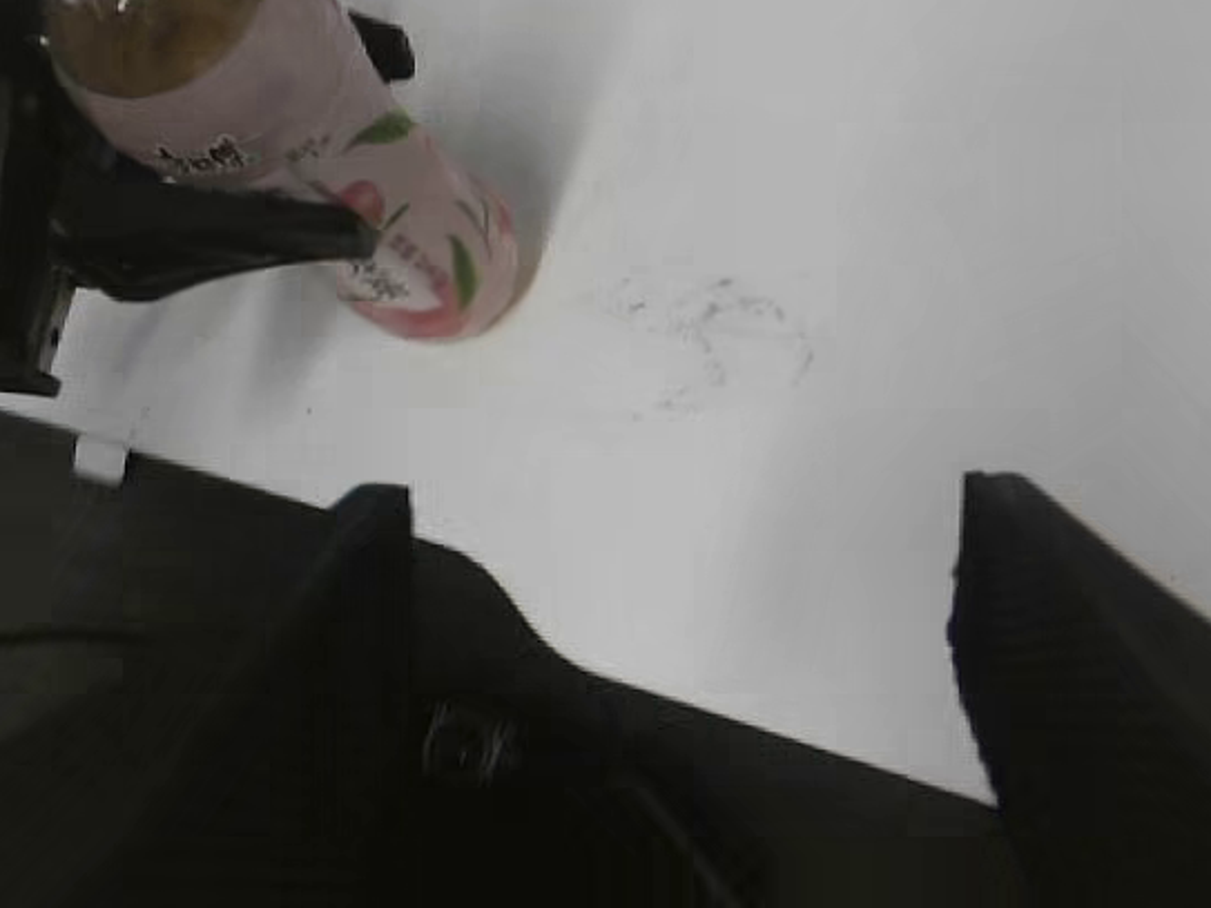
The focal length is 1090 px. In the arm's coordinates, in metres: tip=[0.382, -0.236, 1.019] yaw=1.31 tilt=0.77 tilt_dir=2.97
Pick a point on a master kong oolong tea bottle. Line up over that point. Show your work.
Master kong oolong tea bottle: at (295, 130)
Spot straight below the gripper: (746, 665)
Error right in the picture: about -0.103 m
Error up in the picture: about 0.122 m
Picture right, in the arm's axes = (cos(yaw), sin(yaw)) = (cos(1.31), sin(1.31)) = (0.258, 0.966)
Picture up, in the arm's axes = (-sin(yaw), cos(yaw)) = (-0.966, 0.258)
Move = error right * picture right + error up * picture up = -0.103 * (0.258, 0.966) + 0.122 * (-0.966, 0.258) = (-0.144, -0.068) m
New position = tip + move = (0.382, -0.236) + (-0.144, -0.068) = (0.238, -0.304) m
Length of the move = sqrt((-0.144)^2 + (-0.068)^2) = 0.159 m
Lined up before moving (within 0.02 m)? 0.159 >= 0.02, so no
